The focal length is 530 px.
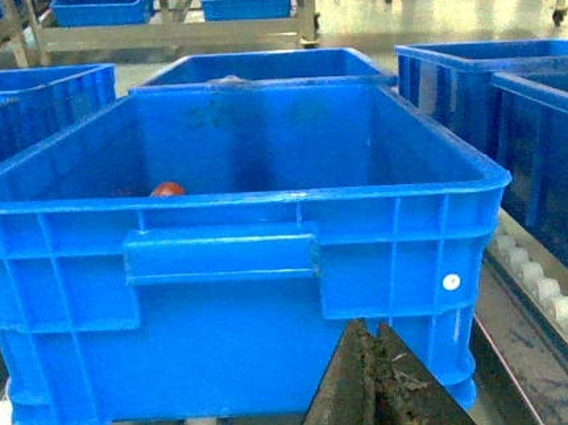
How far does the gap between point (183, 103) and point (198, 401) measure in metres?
0.445

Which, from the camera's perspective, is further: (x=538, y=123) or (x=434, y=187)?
(x=538, y=123)

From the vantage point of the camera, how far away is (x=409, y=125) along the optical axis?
488 mm

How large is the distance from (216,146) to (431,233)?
46.2 centimetres

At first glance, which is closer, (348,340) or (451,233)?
(348,340)

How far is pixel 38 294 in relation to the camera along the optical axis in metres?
0.292

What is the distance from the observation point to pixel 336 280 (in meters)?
0.286

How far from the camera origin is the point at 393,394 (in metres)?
0.075

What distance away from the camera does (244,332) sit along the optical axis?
0.997ft

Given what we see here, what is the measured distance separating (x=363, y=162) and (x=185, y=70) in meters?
0.473

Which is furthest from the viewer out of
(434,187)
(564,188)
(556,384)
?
(564,188)

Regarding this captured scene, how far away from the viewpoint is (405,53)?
991mm

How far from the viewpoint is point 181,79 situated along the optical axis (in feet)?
3.224

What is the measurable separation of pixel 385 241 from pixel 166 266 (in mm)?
113

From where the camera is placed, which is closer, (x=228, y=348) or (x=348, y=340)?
(x=348, y=340)

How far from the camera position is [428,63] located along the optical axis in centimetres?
85.4

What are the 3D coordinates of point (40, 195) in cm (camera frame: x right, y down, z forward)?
(-18.1, -1.2, 39.6)

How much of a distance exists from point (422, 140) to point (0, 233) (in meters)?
0.316

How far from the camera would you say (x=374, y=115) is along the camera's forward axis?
66.0 centimetres

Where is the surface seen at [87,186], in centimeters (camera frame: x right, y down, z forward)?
(-18.0, -2.3, 49.1)

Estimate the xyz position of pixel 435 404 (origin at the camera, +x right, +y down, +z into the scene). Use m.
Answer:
(0.021, 0.027, 0.072)

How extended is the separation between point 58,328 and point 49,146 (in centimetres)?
18.0

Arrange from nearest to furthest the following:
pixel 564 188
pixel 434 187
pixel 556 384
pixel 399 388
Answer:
pixel 399 388 → pixel 434 187 → pixel 556 384 → pixel 564 188
